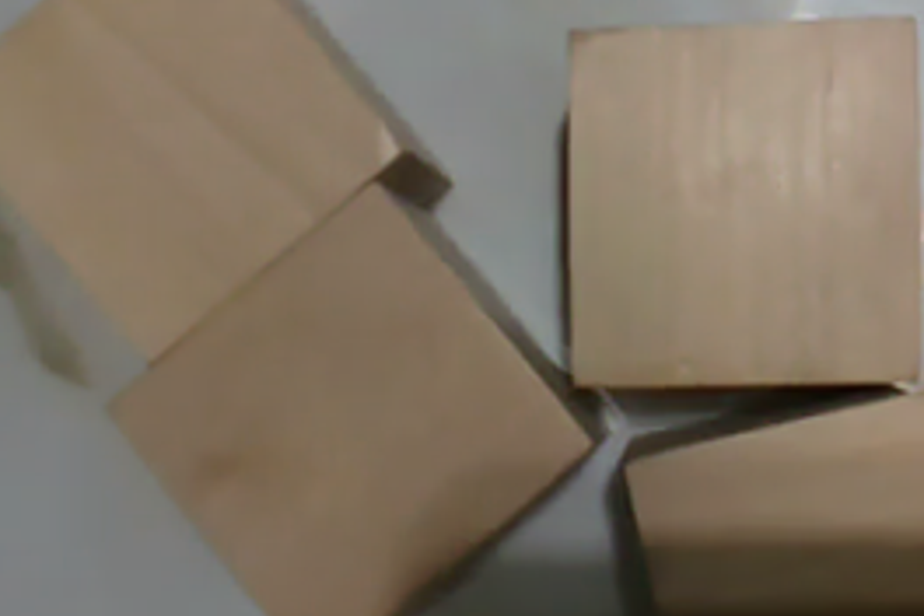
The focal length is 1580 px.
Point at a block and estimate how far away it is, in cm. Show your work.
Location: (743, 124)
Edge pixels: (739, 26), (749, 383)
Size in pixels = sqrt((749 - 739)^2 + (383 - 26)^2) = 357 px
Actual size ≈ 4.9 cm
Depth = focal length * actual size / size in pixels = 1580 * 4.9 / 357 = 21.7 cm
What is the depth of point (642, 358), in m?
0.21
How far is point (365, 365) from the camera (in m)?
0.22
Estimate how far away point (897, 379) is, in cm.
21.2
